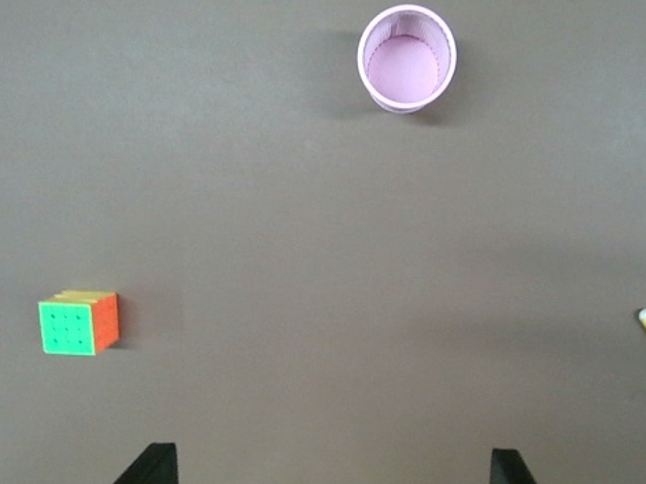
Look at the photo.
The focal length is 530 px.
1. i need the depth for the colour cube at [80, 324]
0.611 m
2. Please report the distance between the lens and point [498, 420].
0.632 m
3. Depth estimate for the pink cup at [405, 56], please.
0.579 m
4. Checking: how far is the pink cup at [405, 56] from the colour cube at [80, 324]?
0.464 m
